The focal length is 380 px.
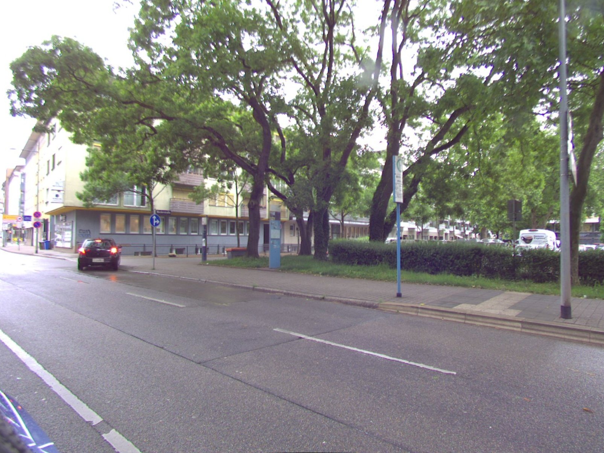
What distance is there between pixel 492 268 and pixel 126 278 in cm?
1401

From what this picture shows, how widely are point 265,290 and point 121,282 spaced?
17.7 feet

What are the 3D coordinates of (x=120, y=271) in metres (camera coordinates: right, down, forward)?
(-8.85, 2.13, 18.70)

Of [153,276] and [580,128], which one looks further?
[580,128]

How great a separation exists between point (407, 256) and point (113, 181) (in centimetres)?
1935

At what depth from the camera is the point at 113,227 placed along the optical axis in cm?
3489

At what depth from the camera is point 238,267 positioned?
17.9 m

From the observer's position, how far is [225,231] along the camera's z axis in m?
49.4

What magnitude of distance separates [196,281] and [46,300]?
524 cm

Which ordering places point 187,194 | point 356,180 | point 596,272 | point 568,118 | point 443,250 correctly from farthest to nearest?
1. point 187,194
2. point 356,180
3. point 443,250
4. point 596,272
5. point 568,118

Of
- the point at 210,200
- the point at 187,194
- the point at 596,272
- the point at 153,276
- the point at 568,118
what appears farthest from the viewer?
the point at 187,194

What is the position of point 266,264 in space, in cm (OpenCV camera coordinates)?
(-169, 175, 1804)

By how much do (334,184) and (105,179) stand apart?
15.2 metres

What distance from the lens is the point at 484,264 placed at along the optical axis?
13539 millimetres

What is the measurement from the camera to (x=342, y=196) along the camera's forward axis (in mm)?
24459

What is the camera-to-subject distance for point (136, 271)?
723 inches

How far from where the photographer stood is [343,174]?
18062 millimetres

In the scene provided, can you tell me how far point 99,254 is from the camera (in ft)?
57.6

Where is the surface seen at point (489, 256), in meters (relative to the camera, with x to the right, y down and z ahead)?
(6.60, 1.03, 13.07)

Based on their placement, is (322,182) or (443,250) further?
(322,182)

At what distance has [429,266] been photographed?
1459 centimetres

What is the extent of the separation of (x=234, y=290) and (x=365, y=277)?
14.6 ft

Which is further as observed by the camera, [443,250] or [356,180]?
[356,180]
